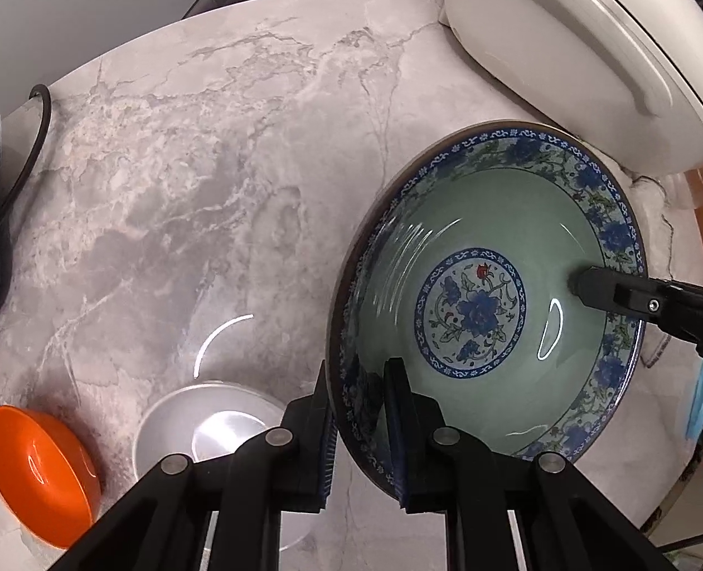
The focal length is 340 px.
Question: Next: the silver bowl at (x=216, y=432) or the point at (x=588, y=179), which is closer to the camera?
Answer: the point at (x=588, y=179)

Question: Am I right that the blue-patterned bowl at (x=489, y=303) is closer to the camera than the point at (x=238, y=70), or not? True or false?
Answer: true

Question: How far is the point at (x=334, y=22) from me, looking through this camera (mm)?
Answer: 236 millimeters

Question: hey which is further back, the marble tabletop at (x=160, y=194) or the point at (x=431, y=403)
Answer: the marble tabletop at (x=160, y=194)

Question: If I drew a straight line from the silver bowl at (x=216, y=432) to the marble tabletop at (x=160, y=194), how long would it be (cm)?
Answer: 15.9 centimeters

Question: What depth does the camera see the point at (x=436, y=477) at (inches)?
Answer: 2.8 inches

